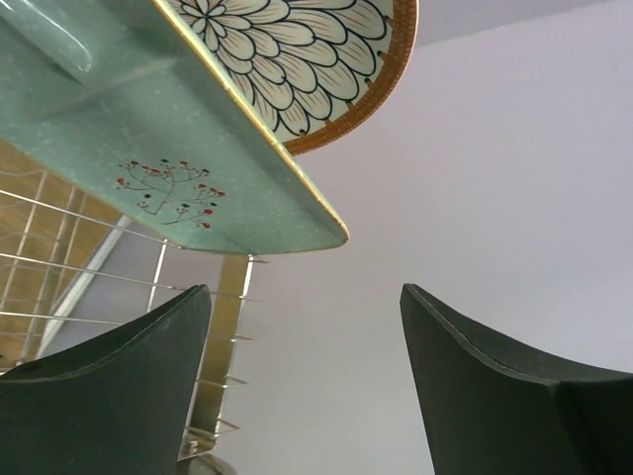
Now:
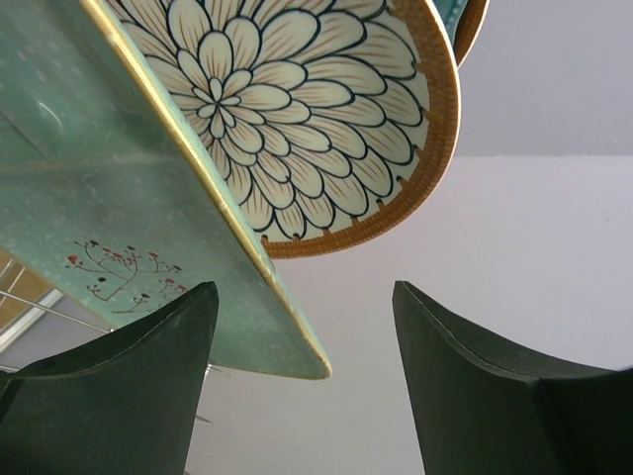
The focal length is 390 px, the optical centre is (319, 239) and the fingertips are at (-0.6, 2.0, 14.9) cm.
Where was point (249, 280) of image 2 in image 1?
[265, 166]
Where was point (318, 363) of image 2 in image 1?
[339, 230]
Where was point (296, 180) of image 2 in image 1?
[291, 78]
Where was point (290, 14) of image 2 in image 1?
out of view
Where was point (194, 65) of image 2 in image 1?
out of view
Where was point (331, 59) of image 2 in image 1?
out of view
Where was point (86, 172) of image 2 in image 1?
[116, 94]
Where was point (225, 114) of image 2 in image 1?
[215, 25]
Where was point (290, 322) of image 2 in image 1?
[309, 198]
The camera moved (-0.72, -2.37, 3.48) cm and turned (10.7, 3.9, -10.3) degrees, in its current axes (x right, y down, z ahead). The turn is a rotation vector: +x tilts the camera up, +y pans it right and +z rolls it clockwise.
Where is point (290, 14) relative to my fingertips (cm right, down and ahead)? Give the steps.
In image 1: out of view, so can't triangulate
Depth ≈ 13.9 cm
Right of the camera = (x − centre x) × depth / focal length = (290 − 319) × 13.9 / 390 = -1.0 cm
Down from the camera = (y − centre y) × depth / focal length = (14 − 239) × 13.9 / 390 = -8.0 cm
From the fingertips = (right, down, depth) − fingertips = (-1.0, -8.0, 13.9) − (-0.6, 2.0, 14.9) = (-0.4, -10.0, -1.0) cm
Between the fingers? no
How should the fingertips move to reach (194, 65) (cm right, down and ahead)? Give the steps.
In image 1: out of view, so can't triangulate
Depth ≈ 16.1 cm
Right of the camera = (x − centre x) × depth / focal length = (194 − 319) × 16.1 / 390 = -5.2 cm
Down from the camera = (y − centre y) × depth / focal length = (65 − 239) × 16.1 / 390 = -7.2 cm
From the fingertips = (right, down, depth) − fingertips = (-5.2, -7.2, 16.1) − (-0.6, 2.0, 14.9) = (-4.6, -9.2, 1.2) cm
Between the fingers? no
